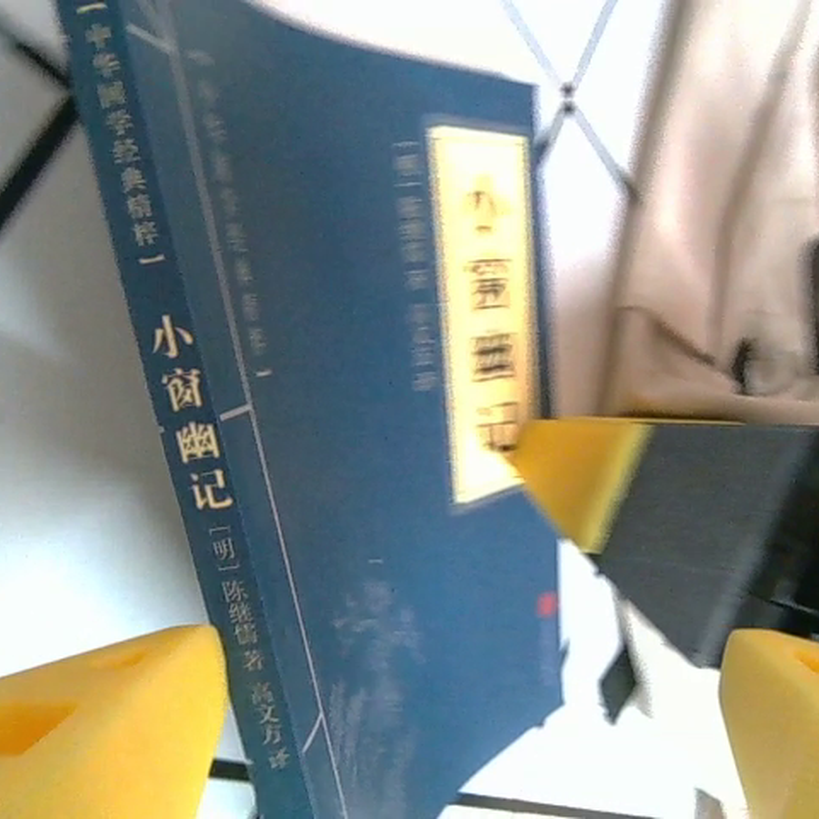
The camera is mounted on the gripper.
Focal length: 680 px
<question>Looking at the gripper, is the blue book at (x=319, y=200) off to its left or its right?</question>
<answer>Left.</answer>
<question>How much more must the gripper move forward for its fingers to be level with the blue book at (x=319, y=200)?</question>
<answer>Around 6.9 cm.</answer>
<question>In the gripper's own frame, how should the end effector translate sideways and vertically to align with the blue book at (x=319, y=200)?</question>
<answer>3.1 cm left and 5.1 cm up.</answer>
